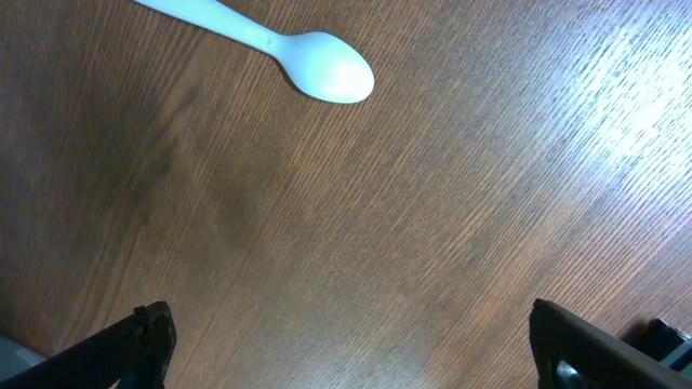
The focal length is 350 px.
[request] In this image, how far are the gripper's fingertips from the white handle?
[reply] 179 millimeters
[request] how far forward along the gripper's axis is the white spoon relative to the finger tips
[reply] 129 millimeters
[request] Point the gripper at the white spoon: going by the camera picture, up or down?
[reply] up
